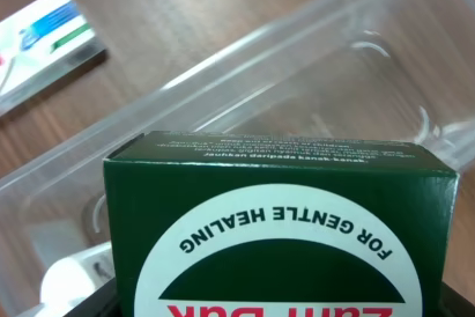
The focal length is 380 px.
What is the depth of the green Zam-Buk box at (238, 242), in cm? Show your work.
True size ≈ 6.3 cm
Opposite edges: (112, 242), (446, 242)
Apparent size = 446 - 112 = 334 px
Depth = focal length * true size / apparent size = 380 * 6.3 / 334 = 7.2 cm
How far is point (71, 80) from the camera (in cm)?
30.9
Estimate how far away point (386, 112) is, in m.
0.324
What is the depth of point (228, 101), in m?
0.316
